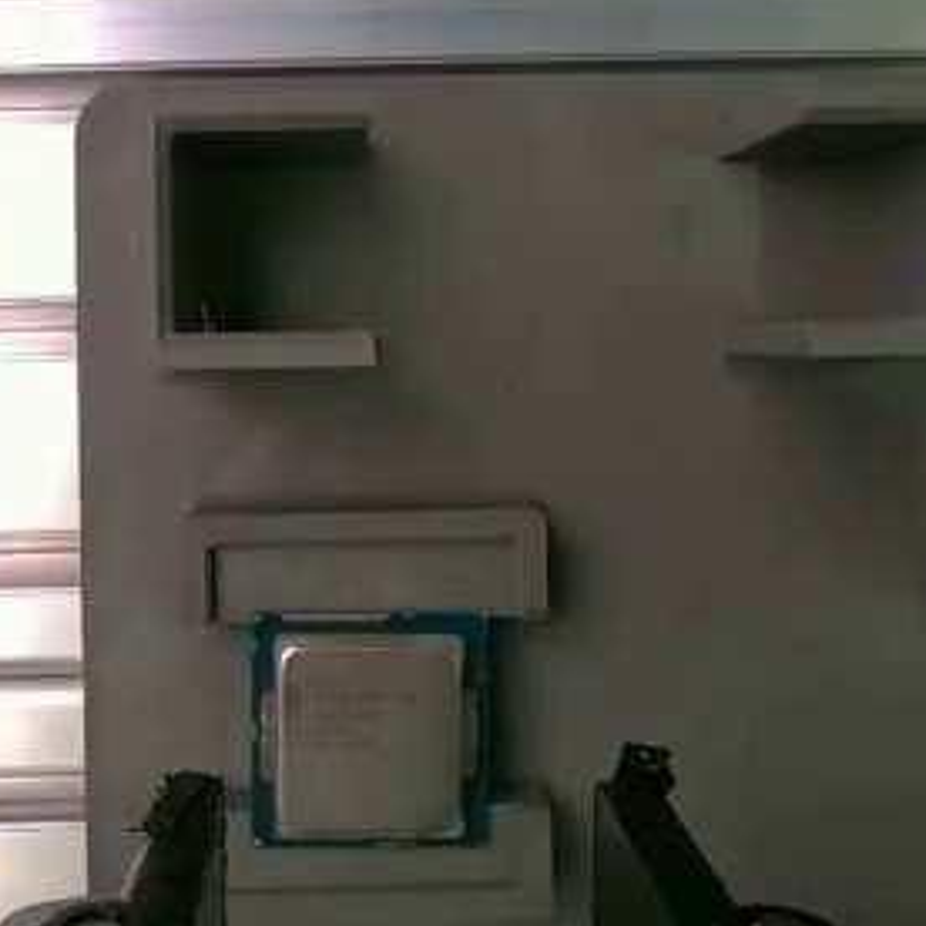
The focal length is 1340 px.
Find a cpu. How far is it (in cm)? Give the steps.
Pixel: (370, 733)
Edges: (253, 729), (494, 729)
Span in pixels = 494 - 253 = 241 px
Real span ≈ 3.8 cm
Depth = focal length × real span / span in pixels = 1340 × 3.8 / 241 = 21.1 cm
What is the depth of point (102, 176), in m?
0.225
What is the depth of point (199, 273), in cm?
20.7
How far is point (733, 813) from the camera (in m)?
0.224
